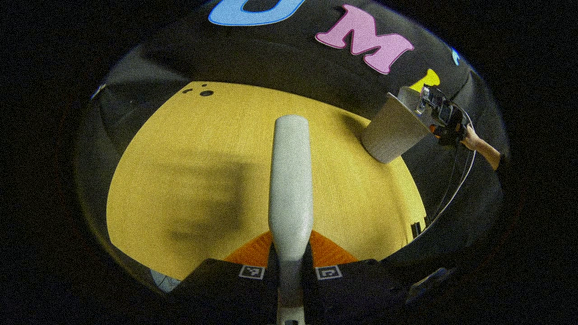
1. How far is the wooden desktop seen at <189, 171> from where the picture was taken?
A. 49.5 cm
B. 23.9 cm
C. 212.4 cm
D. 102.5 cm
B. 23.9 cm
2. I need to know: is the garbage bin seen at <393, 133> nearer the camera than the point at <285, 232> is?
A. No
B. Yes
A. No
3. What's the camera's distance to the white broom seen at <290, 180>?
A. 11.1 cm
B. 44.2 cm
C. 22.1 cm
A. 11.1 cm
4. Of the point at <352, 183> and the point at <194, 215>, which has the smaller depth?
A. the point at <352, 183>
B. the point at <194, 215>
B. the point at <194, 215>
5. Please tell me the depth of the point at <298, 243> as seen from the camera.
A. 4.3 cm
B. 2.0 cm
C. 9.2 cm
C. 9.2 cm
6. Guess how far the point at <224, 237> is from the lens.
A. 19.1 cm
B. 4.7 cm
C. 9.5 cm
A. 19.1 cm
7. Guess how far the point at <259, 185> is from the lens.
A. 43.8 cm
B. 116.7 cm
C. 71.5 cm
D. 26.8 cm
D. 26.8 cm
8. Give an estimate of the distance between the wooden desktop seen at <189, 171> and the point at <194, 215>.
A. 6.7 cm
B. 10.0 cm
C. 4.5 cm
B. 10.0 cm
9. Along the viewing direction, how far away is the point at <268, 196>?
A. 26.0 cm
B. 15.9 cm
A. 26.0 cm
